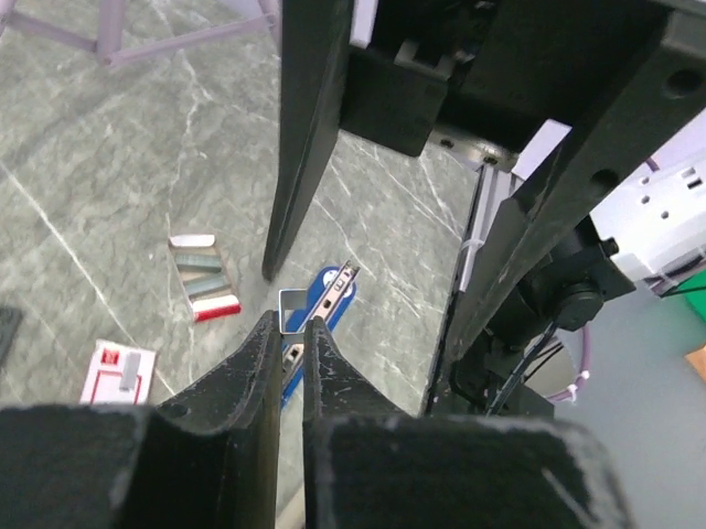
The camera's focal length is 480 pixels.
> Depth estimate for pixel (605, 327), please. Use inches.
About 23.2in
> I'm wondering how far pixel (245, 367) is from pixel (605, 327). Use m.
About 0.591m
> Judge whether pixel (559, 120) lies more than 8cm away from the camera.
Yes
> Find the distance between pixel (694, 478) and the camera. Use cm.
About 51.3cm
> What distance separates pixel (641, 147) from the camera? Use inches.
About 5.6in
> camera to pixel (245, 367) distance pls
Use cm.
About 9.7cm
